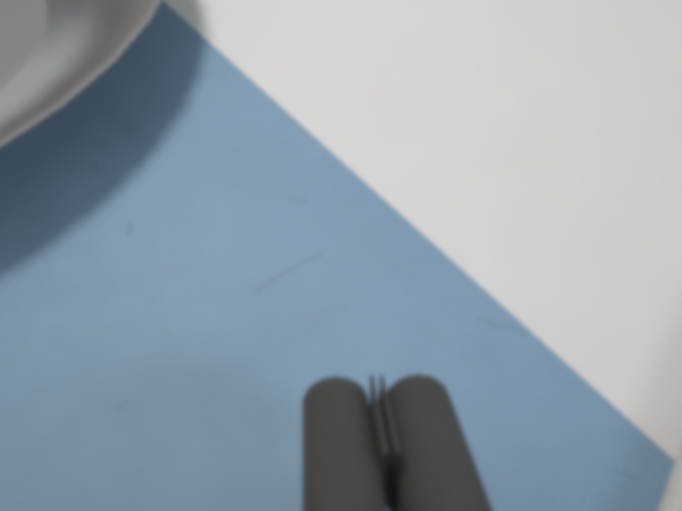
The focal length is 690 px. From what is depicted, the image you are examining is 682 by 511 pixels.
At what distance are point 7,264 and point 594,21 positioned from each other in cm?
18.0

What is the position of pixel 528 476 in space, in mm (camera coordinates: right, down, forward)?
(33, 39, 122)

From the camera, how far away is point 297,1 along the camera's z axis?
0.232 m

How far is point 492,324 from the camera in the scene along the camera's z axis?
0.144m

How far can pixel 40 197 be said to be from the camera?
17.5 cm

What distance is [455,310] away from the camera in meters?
0.146

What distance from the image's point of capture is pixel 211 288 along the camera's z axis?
0.502 ft

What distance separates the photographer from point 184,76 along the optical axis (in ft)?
0.676

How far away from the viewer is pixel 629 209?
0.537 feet

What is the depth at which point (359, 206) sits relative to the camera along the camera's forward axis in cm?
16.7

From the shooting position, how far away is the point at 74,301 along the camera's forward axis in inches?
5.99

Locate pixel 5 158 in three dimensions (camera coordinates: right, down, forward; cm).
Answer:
(-9.1, -2.6, 18.6)

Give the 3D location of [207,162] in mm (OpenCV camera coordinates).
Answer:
(-35, -24, 180)
